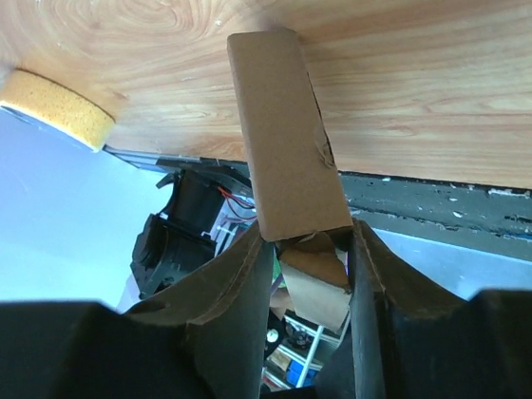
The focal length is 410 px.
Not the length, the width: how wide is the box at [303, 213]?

Just about 2.8 centimetres.

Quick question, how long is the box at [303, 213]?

Best guess, 11.4 centimetres.

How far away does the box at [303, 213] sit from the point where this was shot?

Its depth is about 12.7 centimetres.

